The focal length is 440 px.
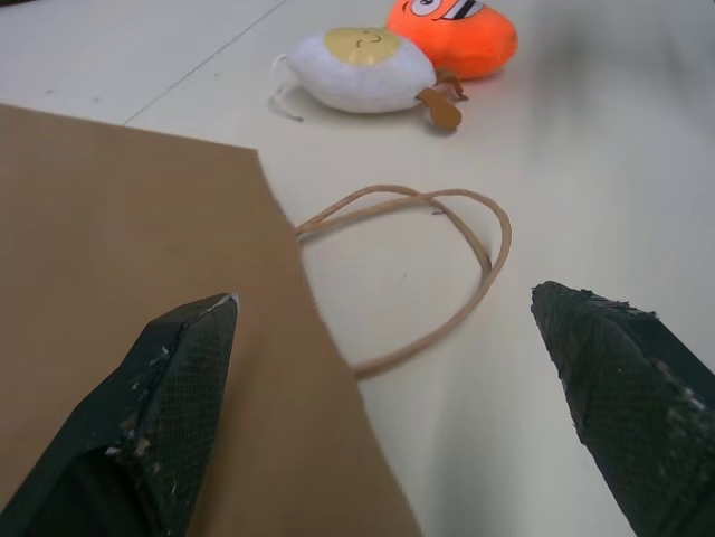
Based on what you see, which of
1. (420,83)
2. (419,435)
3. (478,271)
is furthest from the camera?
(420,83)

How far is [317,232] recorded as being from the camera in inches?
8.59

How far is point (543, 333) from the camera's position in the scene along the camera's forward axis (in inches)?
3.97

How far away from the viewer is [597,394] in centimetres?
7.8

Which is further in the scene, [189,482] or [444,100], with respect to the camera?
[444,100]

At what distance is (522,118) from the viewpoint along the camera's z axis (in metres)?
0.278

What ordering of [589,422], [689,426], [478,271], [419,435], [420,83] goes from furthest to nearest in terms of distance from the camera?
[420,83], [478,271], [419,435], [589,422], [689,426]

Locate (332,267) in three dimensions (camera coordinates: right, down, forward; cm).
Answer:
(-1.2, -0.1, 20.3)

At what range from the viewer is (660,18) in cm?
34.9

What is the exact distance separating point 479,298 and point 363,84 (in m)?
0.151

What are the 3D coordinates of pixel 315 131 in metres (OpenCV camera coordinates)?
(-0.026, -0.086, 0.273)

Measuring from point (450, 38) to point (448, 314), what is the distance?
202 mm

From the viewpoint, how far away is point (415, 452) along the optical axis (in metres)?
0.148

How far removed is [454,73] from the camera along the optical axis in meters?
0.294

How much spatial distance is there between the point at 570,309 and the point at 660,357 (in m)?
0.023

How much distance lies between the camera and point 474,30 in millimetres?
287

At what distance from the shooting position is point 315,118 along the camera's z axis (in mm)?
282

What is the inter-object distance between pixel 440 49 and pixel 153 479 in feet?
0.996

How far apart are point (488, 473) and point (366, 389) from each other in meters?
0.049

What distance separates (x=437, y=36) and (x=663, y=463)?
29.3 centimetres

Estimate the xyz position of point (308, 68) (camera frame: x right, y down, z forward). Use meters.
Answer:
(-0.030, -0.124, 0.271)

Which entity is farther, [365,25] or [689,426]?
[365,25]

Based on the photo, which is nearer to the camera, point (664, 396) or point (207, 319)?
point (664, 396)
